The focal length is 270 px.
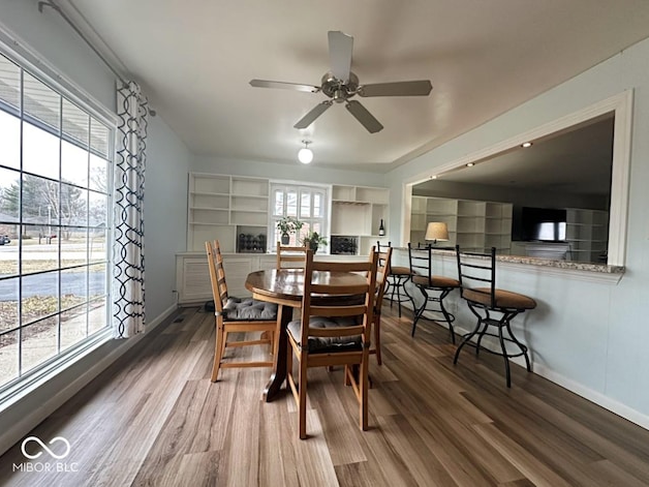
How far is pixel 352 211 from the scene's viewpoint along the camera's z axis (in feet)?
17.6

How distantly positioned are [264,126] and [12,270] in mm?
2525

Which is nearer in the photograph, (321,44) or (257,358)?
(321,44)

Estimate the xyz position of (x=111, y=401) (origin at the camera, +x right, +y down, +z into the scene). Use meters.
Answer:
(-1.38, 1.02, 1.75)

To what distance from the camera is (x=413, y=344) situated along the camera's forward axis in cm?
281

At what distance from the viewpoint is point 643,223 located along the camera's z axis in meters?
1.69

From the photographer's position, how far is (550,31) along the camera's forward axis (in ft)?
5.32

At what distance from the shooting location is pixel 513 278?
101 inches

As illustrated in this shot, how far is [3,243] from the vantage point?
1.37 metres

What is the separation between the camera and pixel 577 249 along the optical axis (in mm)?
6223

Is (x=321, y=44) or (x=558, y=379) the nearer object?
(x=321, y=44)

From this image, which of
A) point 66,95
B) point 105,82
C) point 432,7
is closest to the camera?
point 432,7

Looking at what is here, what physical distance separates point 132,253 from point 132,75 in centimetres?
149

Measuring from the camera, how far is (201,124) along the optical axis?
3.23 meters

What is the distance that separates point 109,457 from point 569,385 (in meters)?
3.04

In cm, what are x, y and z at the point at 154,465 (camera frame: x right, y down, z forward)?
(-81, 106, 129)

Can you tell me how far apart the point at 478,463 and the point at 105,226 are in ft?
9.98

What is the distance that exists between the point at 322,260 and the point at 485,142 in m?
2.88

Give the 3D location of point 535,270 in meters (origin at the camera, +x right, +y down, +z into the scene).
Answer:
(1.86, 0.24, 2.35)

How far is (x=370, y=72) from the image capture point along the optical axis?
2.12 m

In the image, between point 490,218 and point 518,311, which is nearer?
point 518,311

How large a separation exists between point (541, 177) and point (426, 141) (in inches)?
123

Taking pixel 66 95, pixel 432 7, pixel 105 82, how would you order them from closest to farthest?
1. pixel 432 7
2. pixel 66 95
3. pixel 105 82
